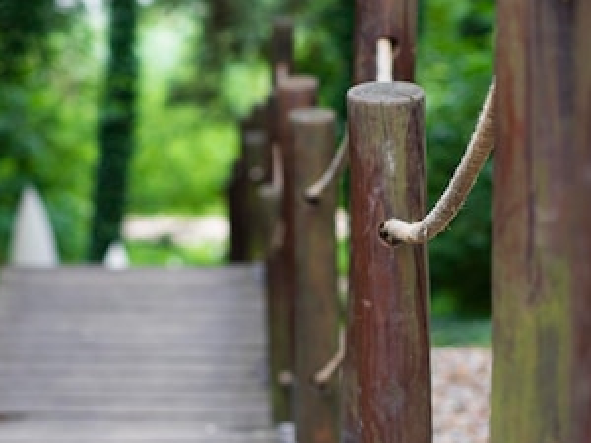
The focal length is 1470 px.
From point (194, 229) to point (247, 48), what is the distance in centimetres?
504

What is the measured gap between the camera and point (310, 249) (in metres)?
3.80

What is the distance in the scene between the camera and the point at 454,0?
45.3 ft

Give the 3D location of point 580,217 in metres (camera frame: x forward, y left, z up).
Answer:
(1.38, -0.26, 0.00)

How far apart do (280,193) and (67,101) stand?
13.3m

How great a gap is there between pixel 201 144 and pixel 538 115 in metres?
18.3

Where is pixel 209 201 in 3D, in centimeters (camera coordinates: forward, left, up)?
(2015, 118, 27)

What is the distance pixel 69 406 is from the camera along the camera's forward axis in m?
5.57

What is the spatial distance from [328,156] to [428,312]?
1.36 metres

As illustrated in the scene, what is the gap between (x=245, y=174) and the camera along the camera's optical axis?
815 centimetres

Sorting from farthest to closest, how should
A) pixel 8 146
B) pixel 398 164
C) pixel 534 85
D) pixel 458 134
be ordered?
pixel 8 146
pixel 458 134
pixel 398 164
pixel 534 85

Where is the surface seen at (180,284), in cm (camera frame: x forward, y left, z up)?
(676, 53, -29)

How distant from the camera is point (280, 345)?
4.98 meters

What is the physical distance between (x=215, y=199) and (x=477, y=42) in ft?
27.9

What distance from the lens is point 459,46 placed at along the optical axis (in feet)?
39.1

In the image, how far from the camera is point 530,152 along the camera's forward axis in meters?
1.57

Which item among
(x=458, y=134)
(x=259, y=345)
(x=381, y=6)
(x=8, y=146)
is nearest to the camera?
(x=381, y=6)

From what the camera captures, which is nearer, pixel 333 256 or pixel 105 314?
pixel 333 256

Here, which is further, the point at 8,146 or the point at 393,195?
the point at 8,146

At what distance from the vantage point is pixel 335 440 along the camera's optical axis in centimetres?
371

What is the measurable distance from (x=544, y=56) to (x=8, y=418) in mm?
4295

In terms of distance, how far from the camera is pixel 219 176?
786 inches

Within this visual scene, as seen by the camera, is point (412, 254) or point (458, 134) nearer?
point (412, 254)
